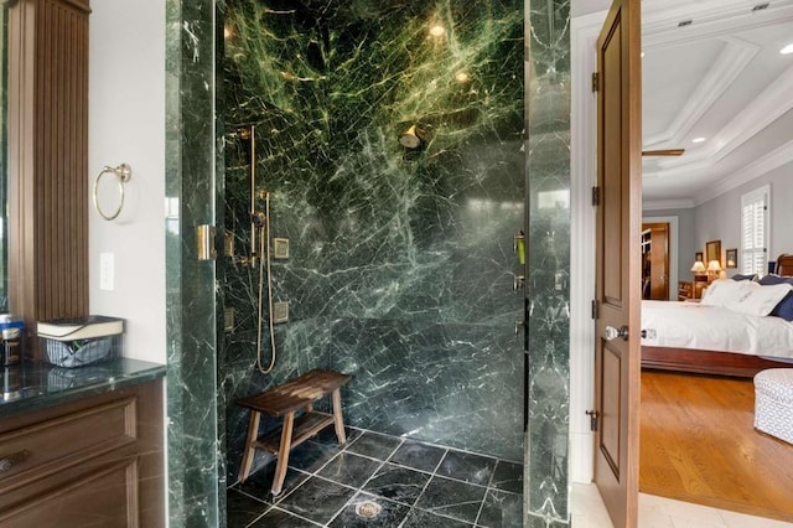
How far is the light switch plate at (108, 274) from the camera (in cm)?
134.9
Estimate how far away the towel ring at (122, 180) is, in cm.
129.9
